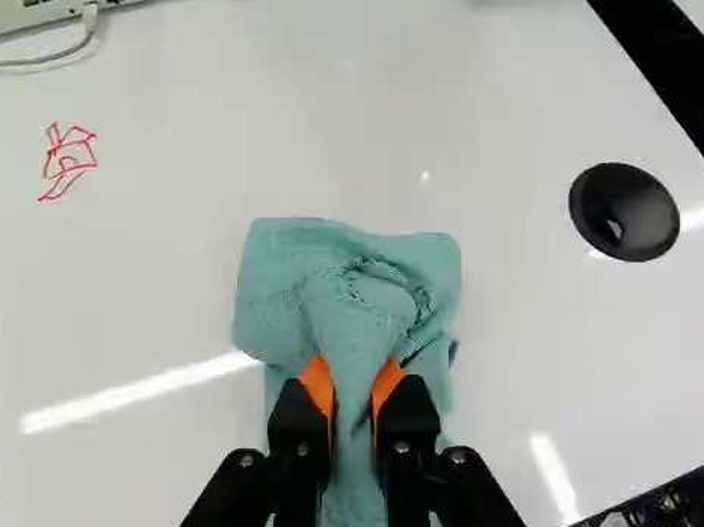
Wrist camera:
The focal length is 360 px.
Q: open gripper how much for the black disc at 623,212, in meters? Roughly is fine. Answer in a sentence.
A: The span of the black disc at 623,212 from edge to edge is 0.09 m.
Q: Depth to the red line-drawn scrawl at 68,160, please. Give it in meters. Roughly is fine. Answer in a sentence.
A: From the lens, the red line-drawn scrawl at 68,160 is about 0.30 m away.
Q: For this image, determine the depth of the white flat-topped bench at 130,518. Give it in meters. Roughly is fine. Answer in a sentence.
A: Along the camera's viewing axis, the white flat-topped bench at 130,518 is 0.22 m out.
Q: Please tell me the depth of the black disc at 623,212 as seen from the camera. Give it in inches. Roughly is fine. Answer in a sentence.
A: The depth of the black disc at 623,212 is 11 in.
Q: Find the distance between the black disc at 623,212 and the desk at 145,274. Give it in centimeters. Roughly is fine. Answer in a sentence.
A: The vector from the black disc at 623,212 to the desk at 145,274 has a length of 38 cm.
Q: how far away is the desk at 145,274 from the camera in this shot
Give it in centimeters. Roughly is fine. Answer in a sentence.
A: The desk at 145,274 appears at a camera distance of 27 cm.
